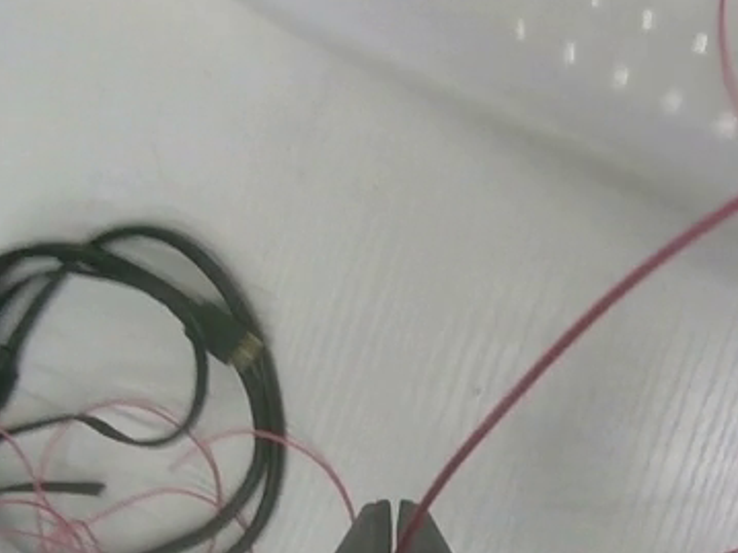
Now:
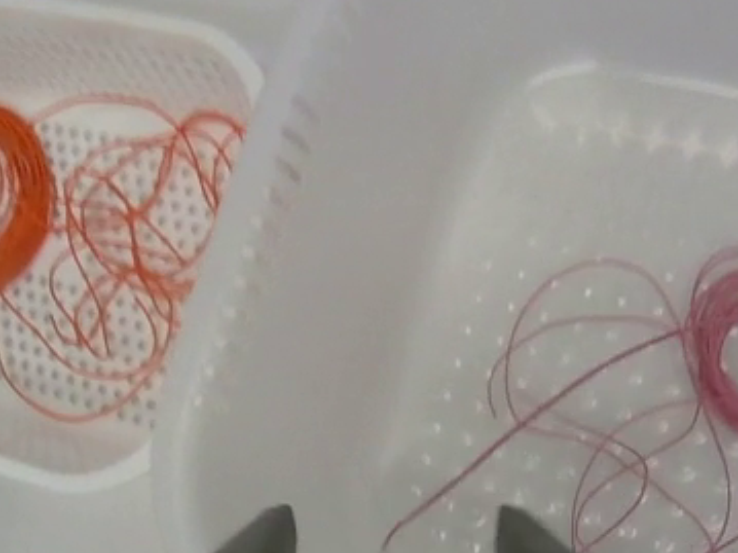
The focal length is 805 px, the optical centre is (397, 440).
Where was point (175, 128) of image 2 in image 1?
out of view
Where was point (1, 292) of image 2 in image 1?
out of view
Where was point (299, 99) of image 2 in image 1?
out of view
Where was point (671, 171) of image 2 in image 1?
out of view
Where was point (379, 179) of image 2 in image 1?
out of view
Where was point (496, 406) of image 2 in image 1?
out of view
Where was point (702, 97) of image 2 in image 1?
out of view
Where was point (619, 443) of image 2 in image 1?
out of view
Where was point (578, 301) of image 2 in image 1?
out of view
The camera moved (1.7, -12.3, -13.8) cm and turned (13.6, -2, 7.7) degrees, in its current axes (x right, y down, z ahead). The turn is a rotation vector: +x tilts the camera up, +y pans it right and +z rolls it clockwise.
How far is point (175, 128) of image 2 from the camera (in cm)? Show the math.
In image 1: out of view, so can't triangulate
Depth by eye ≈ 47.1 cm
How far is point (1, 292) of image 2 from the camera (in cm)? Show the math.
In image 1: out of view, so can't triangulate
Depth by eye ≈ 50.5 cm
